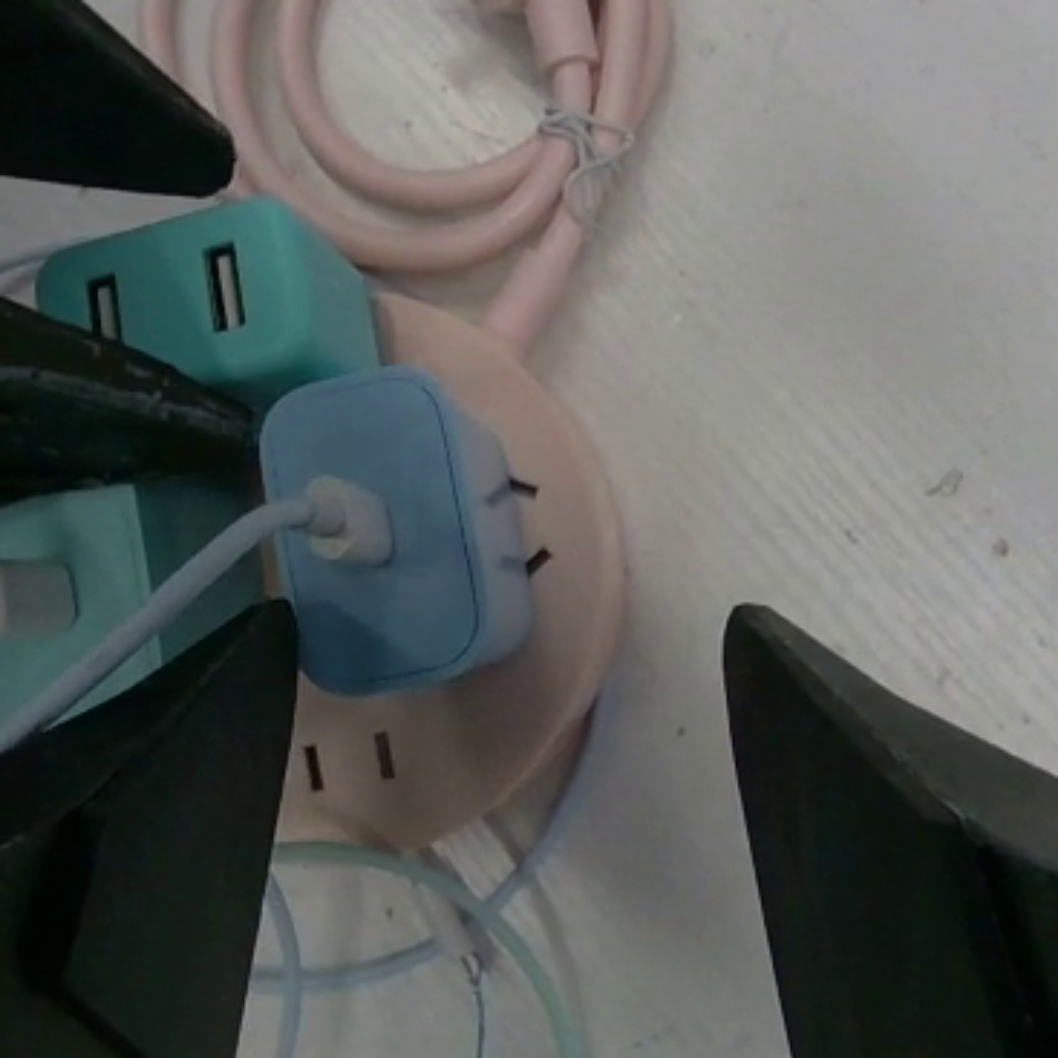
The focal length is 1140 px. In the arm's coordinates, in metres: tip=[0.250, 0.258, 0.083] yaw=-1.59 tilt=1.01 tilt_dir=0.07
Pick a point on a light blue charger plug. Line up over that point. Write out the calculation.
Light blue charger plug: at (416, 621)
Where the gripper would land: (512, 633)
Error right in the picture ≈ -0.012 m
Error up in the picture ≈ 0.001 m
Picture right, in the arm's axes = (cos(yaw), sin(yaw)) = (cos(-1.59), sin(-1.59)) = (-0.019, -1.000)
Picture up, in the arm's axes = (-sin(yaw), cos(yaw)) = (1.000, -0.019)
Move = error right × picture right + error up × picture up = -0.012 × (-0.019, -1.000) + 0.001 × (1.000, -0.019) = (0.001, 0.012) m
Goal = tip + move = (0.250, 0.258) + (0.001, 0.012) = (0.251, 0.270) m
Distance to move = √(0.001² + 0.012²) = 0.012 m
Lined up before moving (within 0.02 m)? 0.012 < 0.02, so yes
